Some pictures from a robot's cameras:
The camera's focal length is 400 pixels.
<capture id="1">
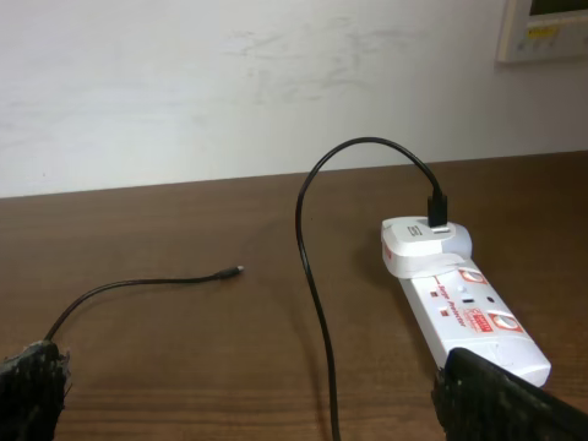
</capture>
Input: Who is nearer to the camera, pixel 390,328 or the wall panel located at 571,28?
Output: Of the wall panel located at 571,28 and pixel 390,328, the one nearer the lens is pixel 390,328.
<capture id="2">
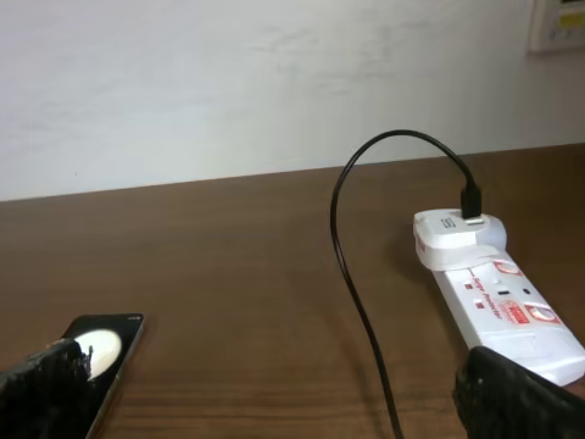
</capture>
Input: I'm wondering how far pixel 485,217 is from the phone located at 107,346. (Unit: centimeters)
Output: A string stretched from the phone located at 107,346 to pixel 485,217 would measure 33.8 cm.
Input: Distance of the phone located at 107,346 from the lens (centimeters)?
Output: From where the picture was taken, the phone located at 107,346 is about 32.3 cm away.
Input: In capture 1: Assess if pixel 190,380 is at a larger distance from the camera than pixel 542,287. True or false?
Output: false
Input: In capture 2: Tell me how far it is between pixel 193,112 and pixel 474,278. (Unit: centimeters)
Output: Pixel 193,112 and pixel 474,278 are 43.8 cm apart.
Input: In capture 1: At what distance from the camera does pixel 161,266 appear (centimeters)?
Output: The photo places pixel 161,266 at a depth of 42.8 cm.
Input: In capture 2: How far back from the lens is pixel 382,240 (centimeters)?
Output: The camera is separated from pixel 382,240 by 43.9 cm.
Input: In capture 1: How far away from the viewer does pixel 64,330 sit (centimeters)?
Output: Pixel 64,330 appears at a camera distance of 34.5 cm.
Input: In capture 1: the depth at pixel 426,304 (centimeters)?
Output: The distance from the camera to pixel 426,304 comes out to 32.5 cm.
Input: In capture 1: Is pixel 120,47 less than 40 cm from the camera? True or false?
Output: false
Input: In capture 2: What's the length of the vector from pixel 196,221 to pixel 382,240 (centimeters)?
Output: Measured in 3D, the distance from pixel 196,221 to pixel 382,240 is 24.0 cm.
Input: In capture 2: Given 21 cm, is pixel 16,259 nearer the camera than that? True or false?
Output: false
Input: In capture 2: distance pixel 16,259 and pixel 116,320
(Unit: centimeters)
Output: As the crow flies, pixel 16,259 to pixel 116,320 is 22.7 cm.
